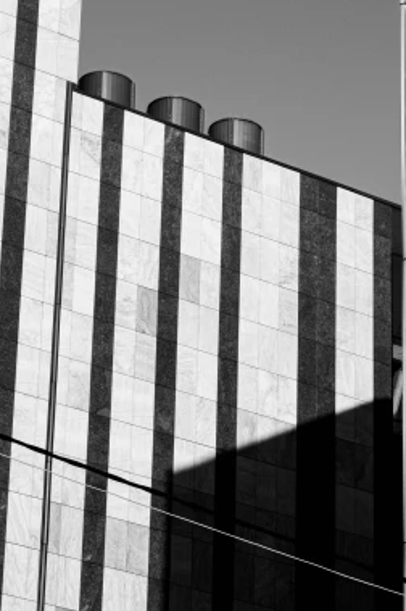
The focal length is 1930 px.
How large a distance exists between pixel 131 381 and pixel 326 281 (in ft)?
22.7

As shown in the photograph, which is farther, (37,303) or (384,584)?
(384,584)

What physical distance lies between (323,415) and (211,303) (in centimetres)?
406

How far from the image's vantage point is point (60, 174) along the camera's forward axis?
44314mm

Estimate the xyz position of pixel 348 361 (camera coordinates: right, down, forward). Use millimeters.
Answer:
(3673, 1422, 48609)

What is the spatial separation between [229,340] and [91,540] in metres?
6.47

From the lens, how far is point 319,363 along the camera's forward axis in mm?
48110

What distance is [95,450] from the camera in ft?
142

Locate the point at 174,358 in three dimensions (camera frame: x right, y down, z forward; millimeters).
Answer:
(-659, 1245, 45405)

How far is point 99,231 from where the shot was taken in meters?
44.6

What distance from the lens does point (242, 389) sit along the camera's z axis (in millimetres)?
46463

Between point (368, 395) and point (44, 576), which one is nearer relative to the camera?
point (44, 576)

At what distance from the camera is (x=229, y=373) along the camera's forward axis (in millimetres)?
46398

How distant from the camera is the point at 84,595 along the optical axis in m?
42.1

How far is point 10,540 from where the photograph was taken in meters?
40.9

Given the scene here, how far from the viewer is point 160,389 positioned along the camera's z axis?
44946 mm

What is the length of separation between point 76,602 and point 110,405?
4599mm

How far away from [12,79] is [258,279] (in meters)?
8.25

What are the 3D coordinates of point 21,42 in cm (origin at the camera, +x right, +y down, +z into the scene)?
(-414, -600, 4411)

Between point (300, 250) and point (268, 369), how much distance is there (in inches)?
135
